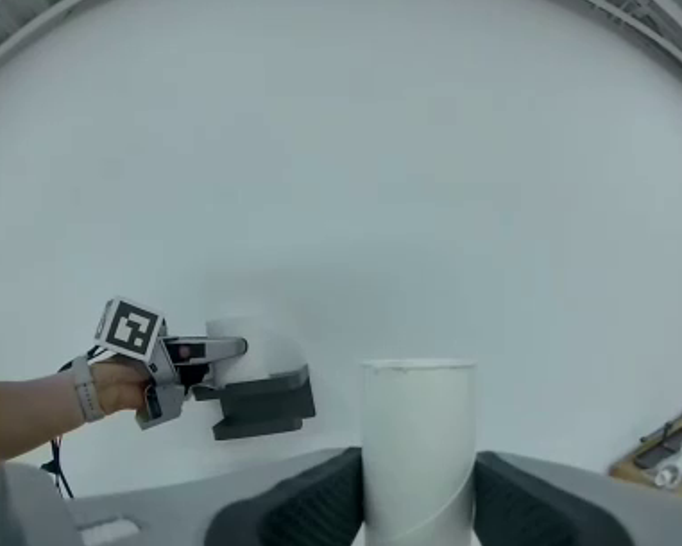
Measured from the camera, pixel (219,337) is 0.401 m away.
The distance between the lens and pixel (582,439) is 0.409 m.
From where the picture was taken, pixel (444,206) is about 0.528 m away.
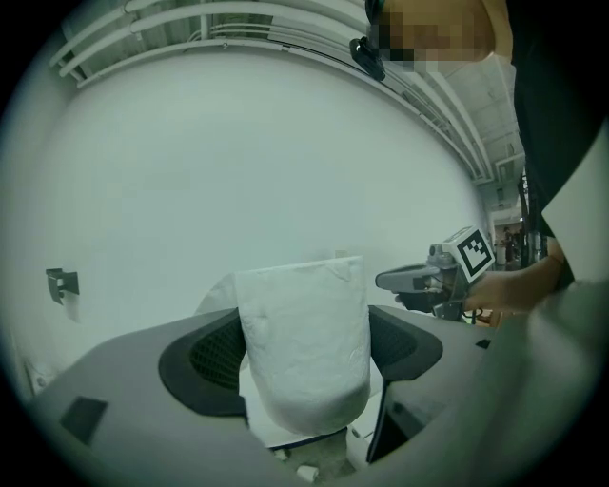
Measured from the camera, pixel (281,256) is 0.481 m away.
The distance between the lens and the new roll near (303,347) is 0.072 m.
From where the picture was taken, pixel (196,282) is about 0.392 m away.
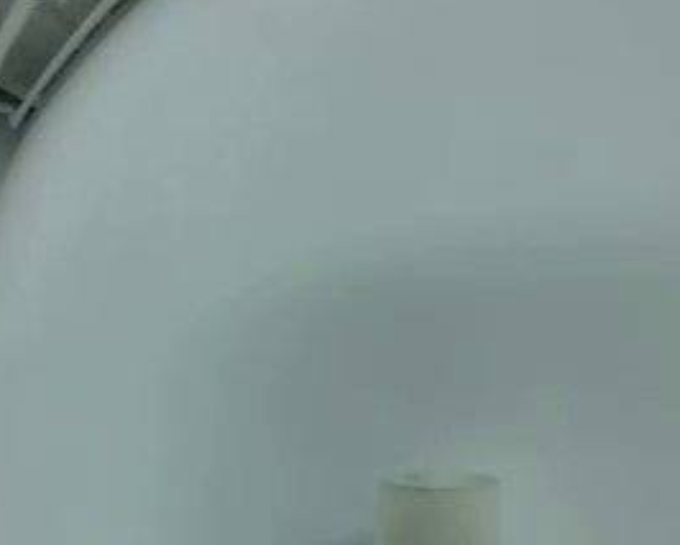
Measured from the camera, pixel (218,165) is 0.373 m away.
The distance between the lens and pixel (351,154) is 0.271 m.
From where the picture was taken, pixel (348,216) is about 0.249 m away.
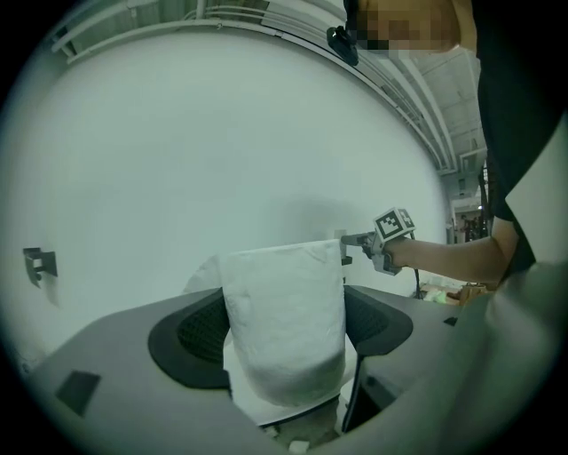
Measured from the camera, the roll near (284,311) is 0.073 m away.
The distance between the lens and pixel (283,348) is 0.070 m.
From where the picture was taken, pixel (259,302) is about 0.073 m away.
